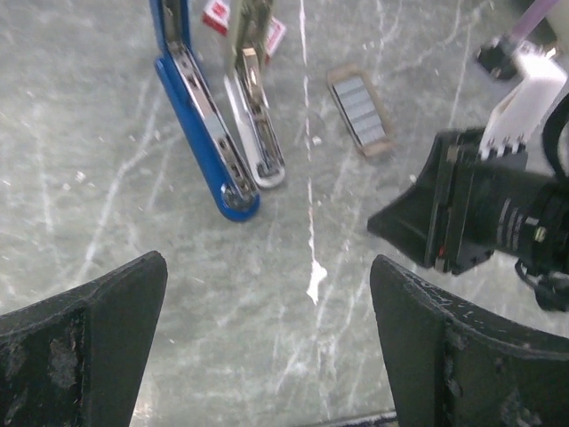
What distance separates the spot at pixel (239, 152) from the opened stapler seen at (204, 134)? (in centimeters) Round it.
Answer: Approx. 4 centimeters
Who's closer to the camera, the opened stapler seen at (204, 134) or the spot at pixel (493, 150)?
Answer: The spot at pixel (493, 150)
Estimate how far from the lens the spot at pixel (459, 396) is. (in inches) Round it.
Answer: Approx. 3 inches
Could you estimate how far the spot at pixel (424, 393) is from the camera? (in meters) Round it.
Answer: Approx. 0.09 meters
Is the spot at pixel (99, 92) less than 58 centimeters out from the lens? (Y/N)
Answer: Y
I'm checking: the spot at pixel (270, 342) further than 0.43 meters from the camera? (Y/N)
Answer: N
